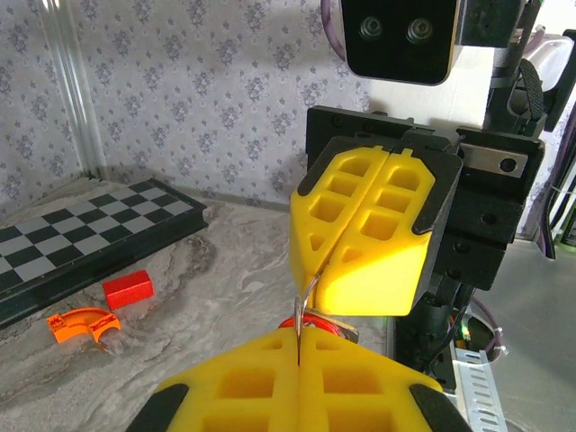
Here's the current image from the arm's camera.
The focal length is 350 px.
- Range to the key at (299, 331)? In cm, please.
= 8.5
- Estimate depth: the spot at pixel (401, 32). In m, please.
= 0.126
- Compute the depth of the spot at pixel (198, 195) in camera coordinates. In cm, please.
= 86.9
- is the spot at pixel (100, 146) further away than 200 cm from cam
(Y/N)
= N
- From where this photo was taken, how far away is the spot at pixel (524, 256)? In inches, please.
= 25.6
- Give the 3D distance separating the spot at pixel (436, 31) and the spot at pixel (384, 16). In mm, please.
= 19
